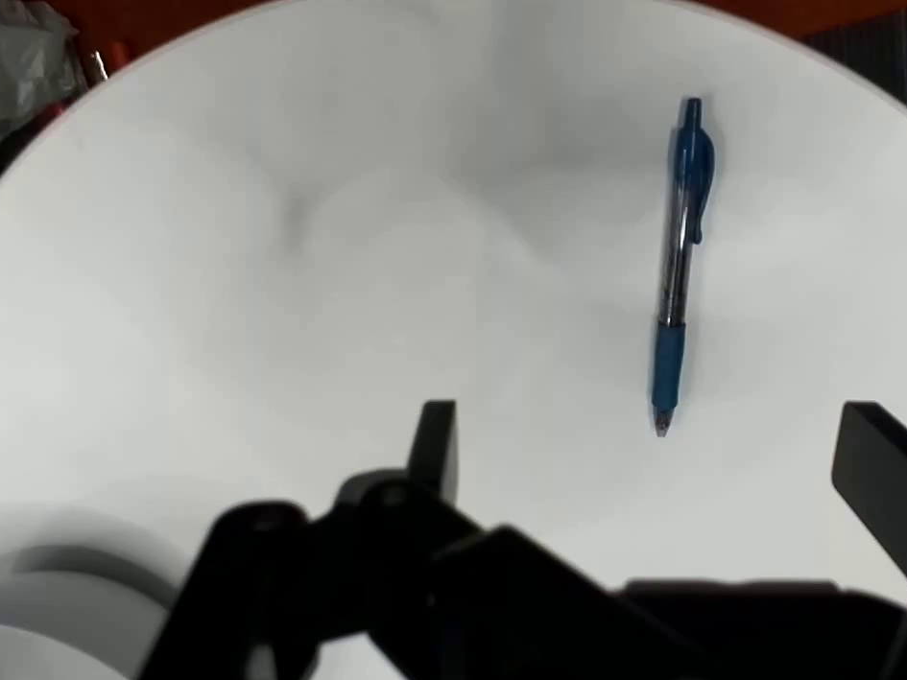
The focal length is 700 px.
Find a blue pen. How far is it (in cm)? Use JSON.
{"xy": [692, 152], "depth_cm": 27.8}
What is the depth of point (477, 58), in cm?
27.0
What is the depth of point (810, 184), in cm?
28.6
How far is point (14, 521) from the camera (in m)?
0.37
